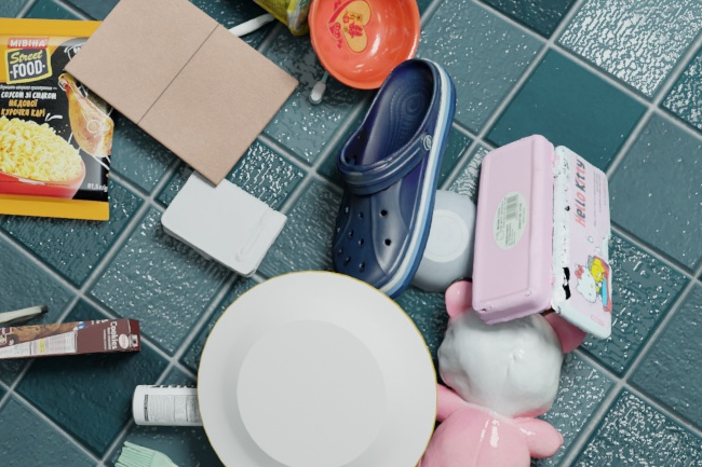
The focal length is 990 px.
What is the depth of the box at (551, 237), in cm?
95.4
